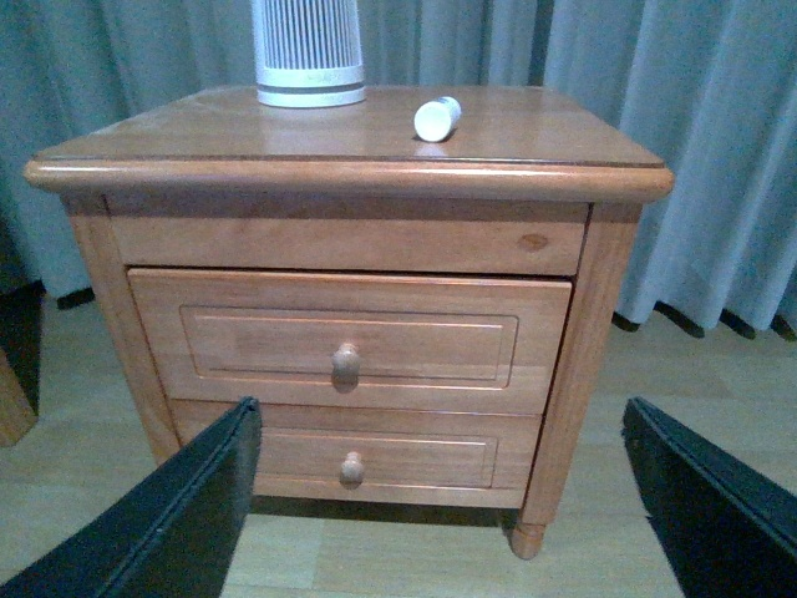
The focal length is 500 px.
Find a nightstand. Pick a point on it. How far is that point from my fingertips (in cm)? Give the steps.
Where the fingertips would meet: at (437, 416), depth ≈ 10.0 cm
Nightstand: at (349, 251), depth ≈ 40.0 cm
Ahead = object depth − fingertip depth = 40.0 − 10.0 = 30.0 cm
Right of the fingertips ≈ -4.8 cm
Down from the fingertips ≈ -6.6 cm
Distance = √(ahead² + right² + down²) = √(30.0² + (-4.8)² + (-6.6)²) = 31.1 cm
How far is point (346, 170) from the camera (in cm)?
35.4
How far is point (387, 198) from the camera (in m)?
0.37
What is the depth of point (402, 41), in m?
0.83
